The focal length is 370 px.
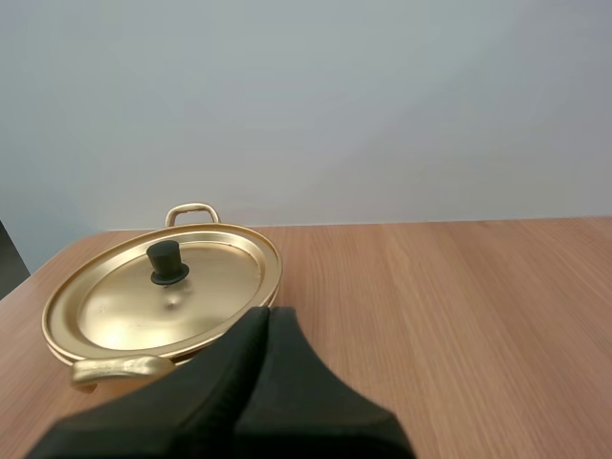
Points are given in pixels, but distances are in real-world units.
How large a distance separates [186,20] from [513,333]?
436 mm

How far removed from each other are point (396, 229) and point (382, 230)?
0.062 ft

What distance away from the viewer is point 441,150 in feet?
1.485

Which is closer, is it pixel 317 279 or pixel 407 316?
pixel 407 316

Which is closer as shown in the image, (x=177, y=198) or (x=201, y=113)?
(x=201, y=113)

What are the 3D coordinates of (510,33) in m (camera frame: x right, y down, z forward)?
(0.210, -0.207, 0.391)

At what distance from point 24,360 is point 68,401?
0.251 ft

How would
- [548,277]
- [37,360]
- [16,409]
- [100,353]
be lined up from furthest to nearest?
[548,277] → [37,360] → [16,409] → [100,353]

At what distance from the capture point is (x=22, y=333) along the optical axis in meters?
0.344

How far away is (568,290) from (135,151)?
505 millimetres

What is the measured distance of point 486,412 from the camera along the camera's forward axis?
0.811 feet

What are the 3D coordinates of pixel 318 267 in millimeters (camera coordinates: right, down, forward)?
(7, 43, 413)

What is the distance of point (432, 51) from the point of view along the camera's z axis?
0.399 metres

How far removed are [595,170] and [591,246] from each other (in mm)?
107

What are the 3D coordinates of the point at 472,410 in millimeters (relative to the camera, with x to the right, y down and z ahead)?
(108, 123, 249)

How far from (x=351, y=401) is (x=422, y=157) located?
16.94 inches

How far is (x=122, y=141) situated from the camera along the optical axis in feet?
1.495

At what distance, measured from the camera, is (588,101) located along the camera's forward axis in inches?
16.62

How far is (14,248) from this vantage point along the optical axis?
1.861 feet

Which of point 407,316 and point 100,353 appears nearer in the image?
point 100,353

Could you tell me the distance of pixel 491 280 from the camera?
374 mm

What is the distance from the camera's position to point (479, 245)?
43.6 cm

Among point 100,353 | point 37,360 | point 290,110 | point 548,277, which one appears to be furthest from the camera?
point 290,110
